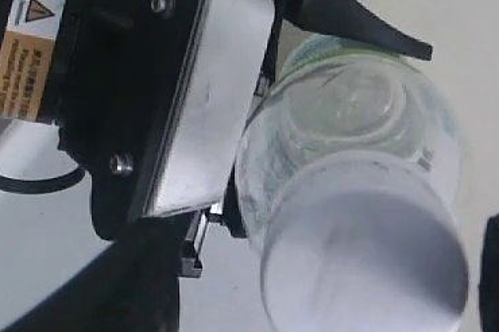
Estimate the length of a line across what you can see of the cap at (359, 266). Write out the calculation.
True size ≈ 3.8 cm
Edges: (264, 305), (453, 230)
Apparent size = sqrt((453 - 264)^2 + (305 - 230)^2) = 203 px
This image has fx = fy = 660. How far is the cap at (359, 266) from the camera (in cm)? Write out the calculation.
Depth = focal length * true size / apparent size = 660 * 3.8 / 203 = 12.4 cm
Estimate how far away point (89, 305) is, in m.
0.09
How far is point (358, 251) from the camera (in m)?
0.12
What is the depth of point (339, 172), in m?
0.13
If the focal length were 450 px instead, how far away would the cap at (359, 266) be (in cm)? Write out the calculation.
Depth = focal length * true size / apparent size = 450 * 3.8 / 203 = 8.4 cm
